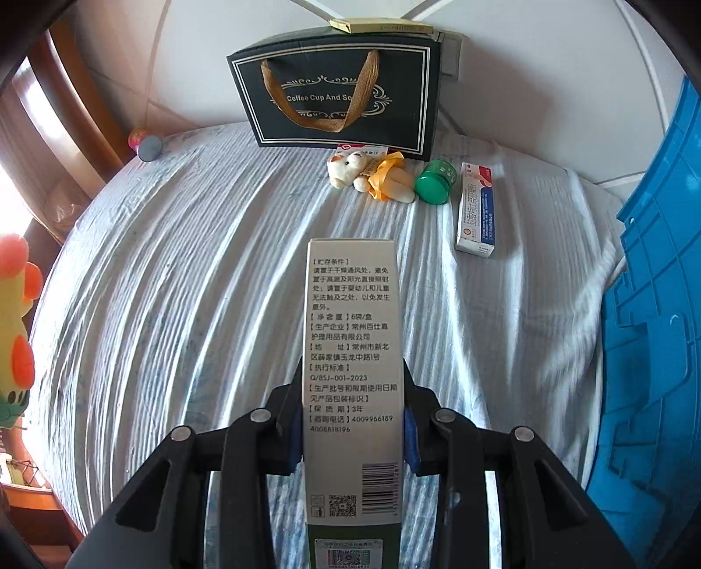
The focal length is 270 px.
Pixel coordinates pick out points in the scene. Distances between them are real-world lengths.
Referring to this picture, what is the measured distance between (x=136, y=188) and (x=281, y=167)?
374 millimetres

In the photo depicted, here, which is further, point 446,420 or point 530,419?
point 530,419

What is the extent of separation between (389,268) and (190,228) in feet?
1.119

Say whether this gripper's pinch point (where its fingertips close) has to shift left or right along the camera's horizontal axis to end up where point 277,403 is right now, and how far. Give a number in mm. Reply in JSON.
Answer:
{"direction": "left", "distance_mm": 26}

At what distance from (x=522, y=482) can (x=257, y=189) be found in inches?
15.50

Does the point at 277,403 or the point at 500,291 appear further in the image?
the point at 500,291

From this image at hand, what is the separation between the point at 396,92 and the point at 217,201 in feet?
0.930

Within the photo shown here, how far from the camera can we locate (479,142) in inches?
13.79

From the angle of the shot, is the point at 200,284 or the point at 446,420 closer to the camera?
the point at 446,420

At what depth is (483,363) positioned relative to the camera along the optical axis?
21.2cm

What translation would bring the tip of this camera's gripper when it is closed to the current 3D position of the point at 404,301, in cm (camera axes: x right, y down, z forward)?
(5.0, -3.2, 12.1)

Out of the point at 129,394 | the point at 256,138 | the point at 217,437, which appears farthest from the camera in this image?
the point at 256,138

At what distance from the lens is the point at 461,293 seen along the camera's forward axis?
0.796ft

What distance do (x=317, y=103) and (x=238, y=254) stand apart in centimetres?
22.7

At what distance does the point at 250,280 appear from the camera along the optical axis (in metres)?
0.277

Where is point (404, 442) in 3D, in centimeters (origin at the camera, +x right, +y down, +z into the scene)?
(1.9, 5.0, 8.1)

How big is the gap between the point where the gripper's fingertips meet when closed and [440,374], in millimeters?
122

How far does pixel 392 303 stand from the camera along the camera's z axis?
0.097 metres

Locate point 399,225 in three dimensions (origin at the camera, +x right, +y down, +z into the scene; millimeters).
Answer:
(55, -79, 288)

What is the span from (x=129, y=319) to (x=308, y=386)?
1.117 feet

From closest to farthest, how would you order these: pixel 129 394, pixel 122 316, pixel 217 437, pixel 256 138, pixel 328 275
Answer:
1. pixel 217 437
2. pixel 328 275
3. pixel 129 394
4. pixel 122 316
5. pixel 256 138

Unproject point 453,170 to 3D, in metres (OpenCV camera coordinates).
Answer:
(0.122, -0.148, 0.276)

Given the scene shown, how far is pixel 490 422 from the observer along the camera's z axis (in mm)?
189

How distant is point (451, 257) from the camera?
258mm

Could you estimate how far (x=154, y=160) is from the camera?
45.6cm

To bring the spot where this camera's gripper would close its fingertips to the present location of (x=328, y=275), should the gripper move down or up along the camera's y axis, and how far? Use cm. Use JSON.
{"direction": "up", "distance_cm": 4.4}

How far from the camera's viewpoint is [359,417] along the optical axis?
0.277 ft
